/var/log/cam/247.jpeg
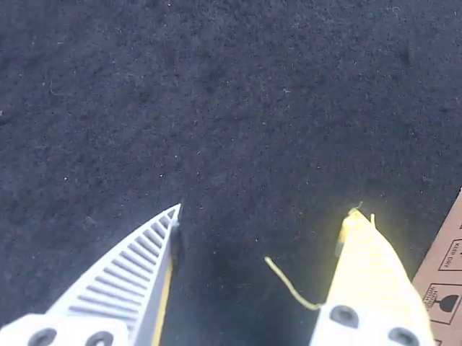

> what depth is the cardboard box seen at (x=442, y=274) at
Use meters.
0.183 m
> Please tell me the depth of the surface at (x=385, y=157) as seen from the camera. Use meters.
0.213 m
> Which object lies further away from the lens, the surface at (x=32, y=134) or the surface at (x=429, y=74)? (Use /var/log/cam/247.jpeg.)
the surface at (x=429, y=74)
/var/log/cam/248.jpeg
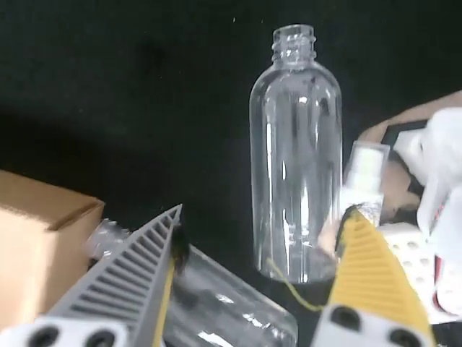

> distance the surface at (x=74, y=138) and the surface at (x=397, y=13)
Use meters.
0.191 m
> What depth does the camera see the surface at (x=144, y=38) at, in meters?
0.184 m
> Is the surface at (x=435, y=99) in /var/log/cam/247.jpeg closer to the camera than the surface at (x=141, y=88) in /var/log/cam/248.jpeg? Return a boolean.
false
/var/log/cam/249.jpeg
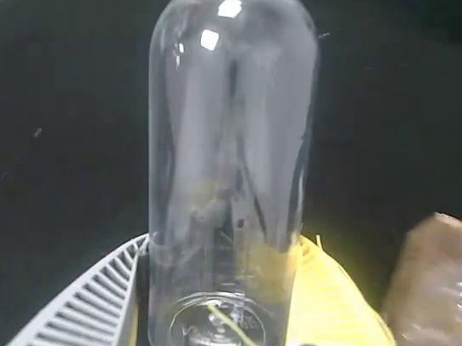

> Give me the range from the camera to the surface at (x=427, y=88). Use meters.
0.414 m
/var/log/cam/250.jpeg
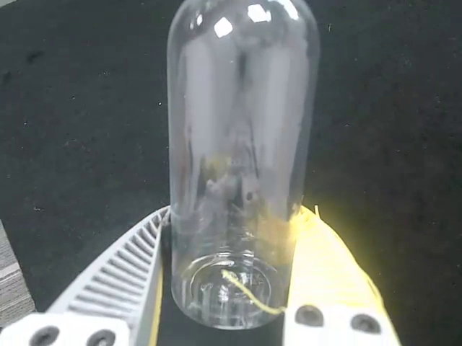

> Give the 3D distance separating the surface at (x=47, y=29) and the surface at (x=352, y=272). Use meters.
0.310 m
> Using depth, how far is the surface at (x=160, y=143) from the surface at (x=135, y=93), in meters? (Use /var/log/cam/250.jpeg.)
0.048 m
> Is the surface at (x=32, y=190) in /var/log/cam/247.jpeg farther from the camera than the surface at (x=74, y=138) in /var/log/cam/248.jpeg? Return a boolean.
false
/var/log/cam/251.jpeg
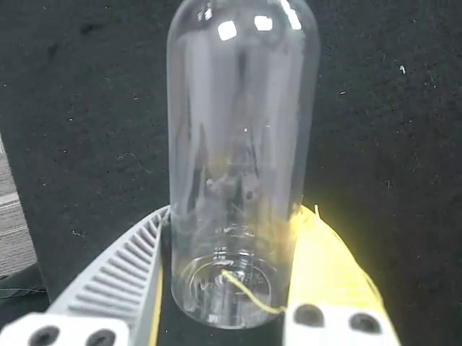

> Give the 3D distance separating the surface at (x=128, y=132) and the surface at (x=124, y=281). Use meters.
0.127 m
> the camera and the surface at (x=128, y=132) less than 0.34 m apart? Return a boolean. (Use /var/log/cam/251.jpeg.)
true
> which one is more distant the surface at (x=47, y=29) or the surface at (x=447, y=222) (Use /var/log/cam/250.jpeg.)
the surface at (x=47, y=29)
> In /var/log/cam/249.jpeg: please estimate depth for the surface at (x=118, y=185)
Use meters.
0.369 m
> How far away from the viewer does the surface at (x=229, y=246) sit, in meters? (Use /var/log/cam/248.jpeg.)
0.190 m
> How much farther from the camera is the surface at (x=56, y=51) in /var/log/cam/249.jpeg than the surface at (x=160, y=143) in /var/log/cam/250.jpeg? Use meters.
0.167 m
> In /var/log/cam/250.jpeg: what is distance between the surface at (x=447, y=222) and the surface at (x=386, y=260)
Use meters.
0.053 m
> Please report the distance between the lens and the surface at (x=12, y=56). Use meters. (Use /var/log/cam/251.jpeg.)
0.210 m
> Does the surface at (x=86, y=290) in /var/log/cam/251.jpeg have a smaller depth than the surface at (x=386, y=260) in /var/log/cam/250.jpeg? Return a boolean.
true
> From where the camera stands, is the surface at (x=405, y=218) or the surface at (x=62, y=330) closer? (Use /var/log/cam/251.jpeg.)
the surface at (x=62, y=330)
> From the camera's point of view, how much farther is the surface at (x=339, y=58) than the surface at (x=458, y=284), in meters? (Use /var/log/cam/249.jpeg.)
0.148 m
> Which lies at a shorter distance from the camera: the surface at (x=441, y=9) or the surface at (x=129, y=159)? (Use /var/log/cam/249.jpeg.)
the surface at (x=129, y=159)
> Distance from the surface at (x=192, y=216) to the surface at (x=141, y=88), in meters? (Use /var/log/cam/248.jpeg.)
0.078 m
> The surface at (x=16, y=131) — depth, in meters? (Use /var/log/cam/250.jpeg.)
0.274 m
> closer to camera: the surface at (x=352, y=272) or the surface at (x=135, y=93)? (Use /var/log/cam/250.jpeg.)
the surface at (x=352, y=272)
